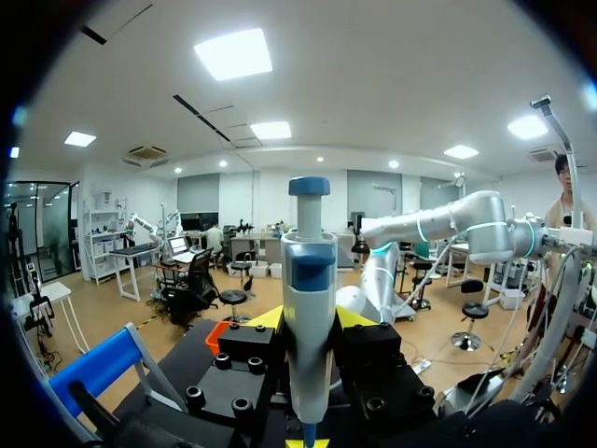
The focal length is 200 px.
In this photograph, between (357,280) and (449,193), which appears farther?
(449,193)

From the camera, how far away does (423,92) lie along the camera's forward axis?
148.7 centimetres

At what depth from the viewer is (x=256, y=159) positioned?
166.29 inches

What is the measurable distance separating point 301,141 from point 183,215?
14.431 ft

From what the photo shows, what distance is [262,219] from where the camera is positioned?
5.278 m

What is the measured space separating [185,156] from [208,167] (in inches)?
41.57

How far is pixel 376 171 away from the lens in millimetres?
5270

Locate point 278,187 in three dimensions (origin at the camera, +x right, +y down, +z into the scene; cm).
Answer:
(-80.5, -126.1, 519.5)

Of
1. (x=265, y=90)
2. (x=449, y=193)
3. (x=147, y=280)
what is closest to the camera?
(x=265, y=90)

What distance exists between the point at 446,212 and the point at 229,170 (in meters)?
5.460

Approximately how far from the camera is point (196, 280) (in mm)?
1627

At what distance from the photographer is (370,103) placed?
6.472ft

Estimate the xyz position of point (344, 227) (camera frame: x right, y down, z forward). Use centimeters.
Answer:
(99.7, -18.4, 538.7)

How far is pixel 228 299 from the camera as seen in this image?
6.194 ft

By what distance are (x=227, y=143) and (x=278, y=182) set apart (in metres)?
2.094

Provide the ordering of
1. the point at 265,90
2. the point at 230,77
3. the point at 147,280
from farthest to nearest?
the point at 147,280 > the point at 265,90 > the point at 230,77

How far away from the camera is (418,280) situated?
2.454m

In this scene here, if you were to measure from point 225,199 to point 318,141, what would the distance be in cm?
322.9

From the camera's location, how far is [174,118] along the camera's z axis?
74.42 inches

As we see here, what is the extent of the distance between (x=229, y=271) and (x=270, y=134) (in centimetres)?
274.4

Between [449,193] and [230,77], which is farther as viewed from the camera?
[449,193]

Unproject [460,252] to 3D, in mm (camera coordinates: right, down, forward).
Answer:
(2403, 292, 2453)

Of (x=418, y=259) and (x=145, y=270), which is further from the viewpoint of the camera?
(x=145, y=270)
